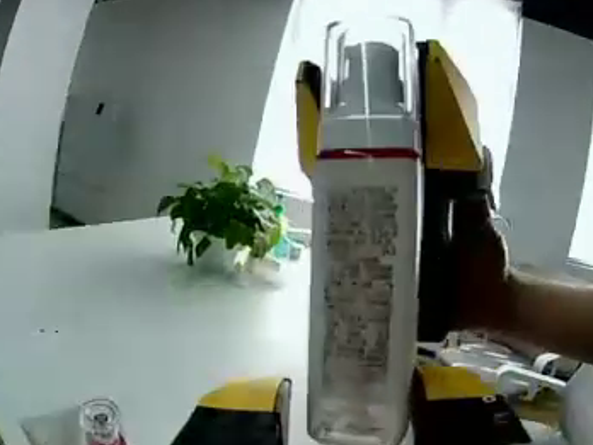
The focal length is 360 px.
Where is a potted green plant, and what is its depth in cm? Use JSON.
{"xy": [230, 210], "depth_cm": 102.4}
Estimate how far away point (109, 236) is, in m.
1.116
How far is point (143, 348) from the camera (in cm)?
57.3
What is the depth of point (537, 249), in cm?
222.9
